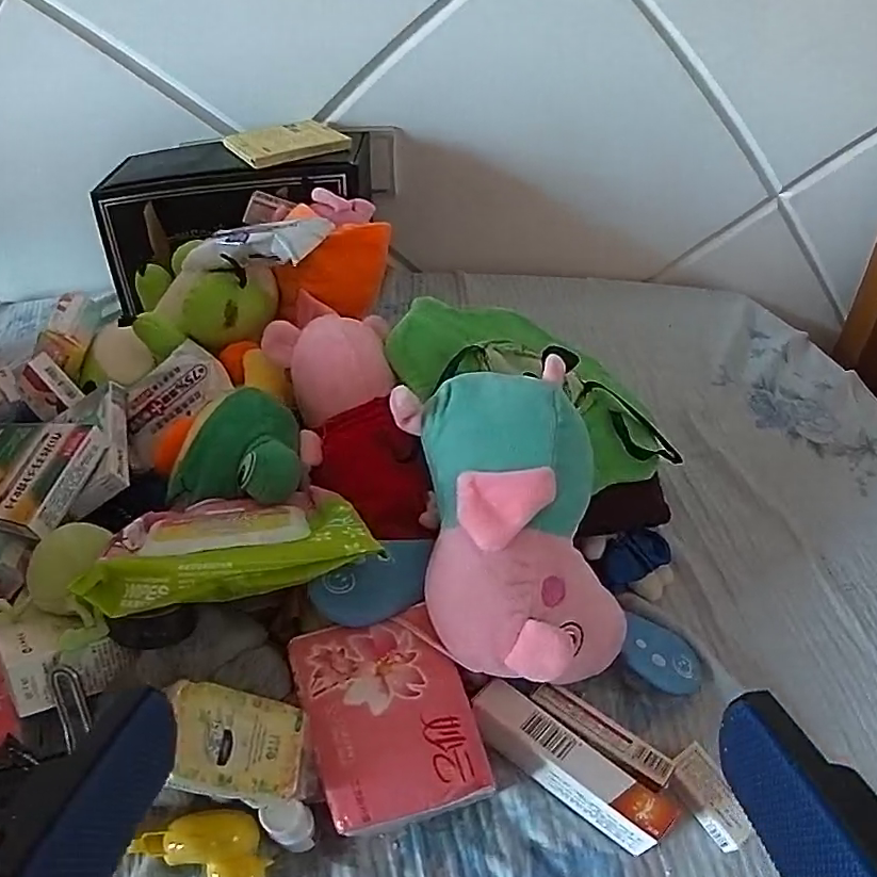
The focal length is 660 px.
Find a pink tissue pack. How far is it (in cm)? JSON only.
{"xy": [391, 727], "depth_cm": 33.6}
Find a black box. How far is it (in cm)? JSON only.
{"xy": [196, 189], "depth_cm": 55.0}
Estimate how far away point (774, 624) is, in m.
0.44
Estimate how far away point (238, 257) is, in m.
0.47
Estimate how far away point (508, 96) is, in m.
0.60
